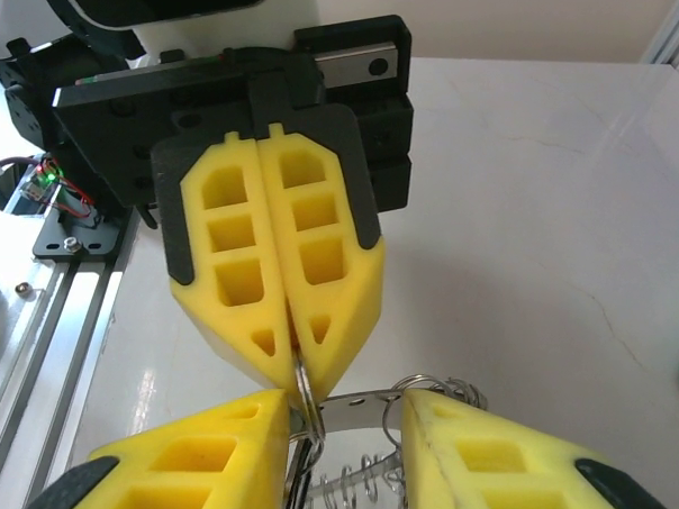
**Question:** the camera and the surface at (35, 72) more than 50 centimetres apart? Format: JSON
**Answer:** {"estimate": false}

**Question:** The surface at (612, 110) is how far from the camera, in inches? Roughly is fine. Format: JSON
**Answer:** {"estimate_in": 22}

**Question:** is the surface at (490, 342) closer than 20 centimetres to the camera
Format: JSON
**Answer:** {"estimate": false}

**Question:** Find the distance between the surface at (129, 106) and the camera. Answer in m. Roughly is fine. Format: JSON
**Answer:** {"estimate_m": 0.12}

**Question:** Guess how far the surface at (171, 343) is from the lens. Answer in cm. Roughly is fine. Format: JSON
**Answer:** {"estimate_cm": 34}

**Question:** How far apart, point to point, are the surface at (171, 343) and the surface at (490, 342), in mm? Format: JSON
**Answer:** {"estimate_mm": 250}

